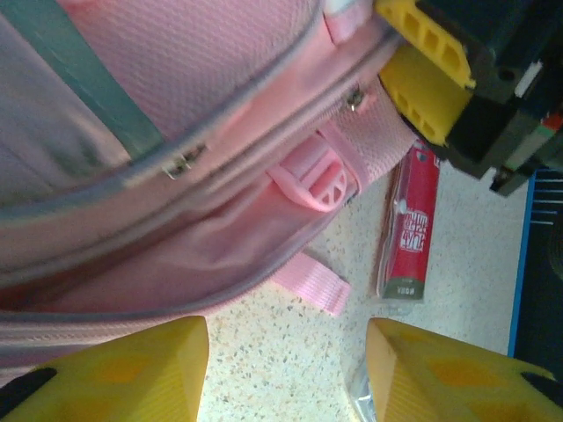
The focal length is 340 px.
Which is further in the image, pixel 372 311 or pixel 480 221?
pixel 480 221

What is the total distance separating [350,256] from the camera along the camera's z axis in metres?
0.26

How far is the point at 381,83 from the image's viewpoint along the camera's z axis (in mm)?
174

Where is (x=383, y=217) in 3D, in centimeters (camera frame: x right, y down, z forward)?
(8.6, 0.6, 28.7)

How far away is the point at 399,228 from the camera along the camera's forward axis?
0.29 m

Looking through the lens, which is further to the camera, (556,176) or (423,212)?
(556,176)

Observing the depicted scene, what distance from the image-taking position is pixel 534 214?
585mm

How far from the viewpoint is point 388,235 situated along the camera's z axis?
292 mm

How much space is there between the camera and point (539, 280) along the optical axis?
0.57m

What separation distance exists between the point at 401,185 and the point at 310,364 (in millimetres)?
161

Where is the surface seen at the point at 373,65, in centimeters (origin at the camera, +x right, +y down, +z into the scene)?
(4.3, -6.8, 16.0)

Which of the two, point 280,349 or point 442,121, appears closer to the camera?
point 442,121

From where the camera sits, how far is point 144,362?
67 mm

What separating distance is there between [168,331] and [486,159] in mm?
151

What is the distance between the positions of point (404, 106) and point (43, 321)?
0.568 ft

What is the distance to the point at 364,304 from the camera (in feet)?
0.91

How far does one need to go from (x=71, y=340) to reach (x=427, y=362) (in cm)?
9.4
